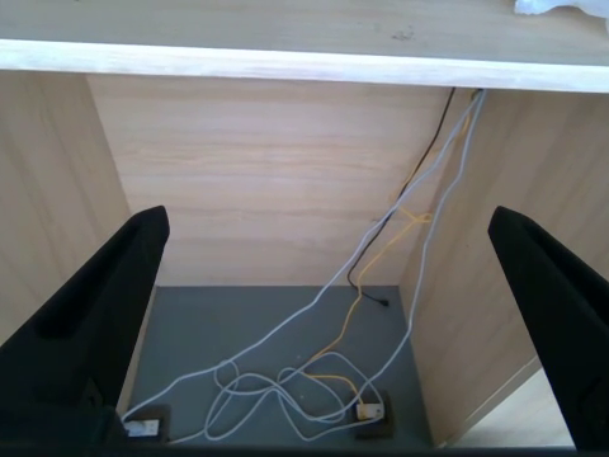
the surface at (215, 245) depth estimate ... 120.9cm.
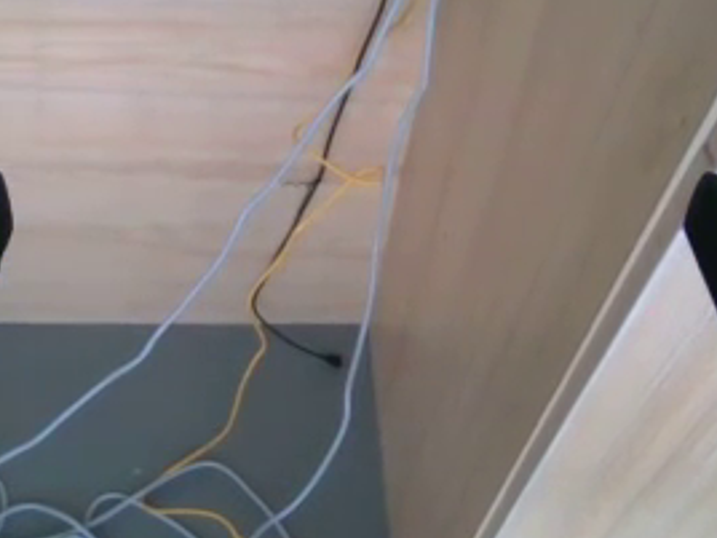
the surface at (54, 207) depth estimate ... 115.5cm.
